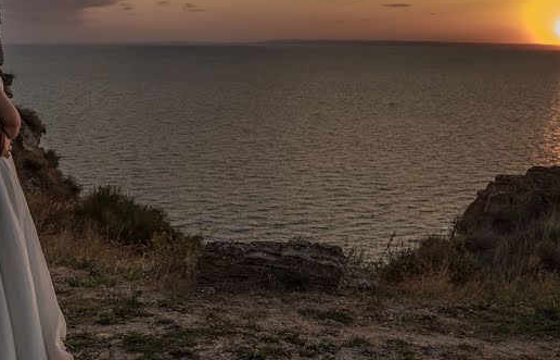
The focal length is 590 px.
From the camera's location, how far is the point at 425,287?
788cm

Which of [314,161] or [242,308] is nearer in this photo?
[242,308]

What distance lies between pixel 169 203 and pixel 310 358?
18452 millimetres

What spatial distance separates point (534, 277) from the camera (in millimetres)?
9273

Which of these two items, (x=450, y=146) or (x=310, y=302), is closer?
(x=310, y=302)

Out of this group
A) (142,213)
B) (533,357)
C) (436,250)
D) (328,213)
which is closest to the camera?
(533,357)

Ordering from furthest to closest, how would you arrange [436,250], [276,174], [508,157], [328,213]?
1. [508,157]
2. [276,174]
3. [328,213]
4. [436,250]

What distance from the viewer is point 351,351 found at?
5078 mm

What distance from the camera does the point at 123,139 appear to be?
1497 inches

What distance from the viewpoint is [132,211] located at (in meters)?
14.7

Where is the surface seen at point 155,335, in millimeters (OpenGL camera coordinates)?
(-1047, -1304, -5012)

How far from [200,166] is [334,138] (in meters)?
13.0

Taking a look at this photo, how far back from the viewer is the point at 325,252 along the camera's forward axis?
7.68 metres

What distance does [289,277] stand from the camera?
7.39m

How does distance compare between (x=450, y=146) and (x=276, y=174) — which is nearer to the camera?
(x=276, y=174)

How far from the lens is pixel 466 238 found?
11354mm

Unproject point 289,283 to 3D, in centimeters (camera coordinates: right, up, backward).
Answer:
(12, -129, -740)

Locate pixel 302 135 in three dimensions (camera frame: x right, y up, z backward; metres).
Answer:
(1.59, 3.20, -41.60)

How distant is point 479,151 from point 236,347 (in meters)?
32.5

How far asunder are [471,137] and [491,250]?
30.8m

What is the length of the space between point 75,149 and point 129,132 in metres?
8.45

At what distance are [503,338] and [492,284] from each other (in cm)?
270

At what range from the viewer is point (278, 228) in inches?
774
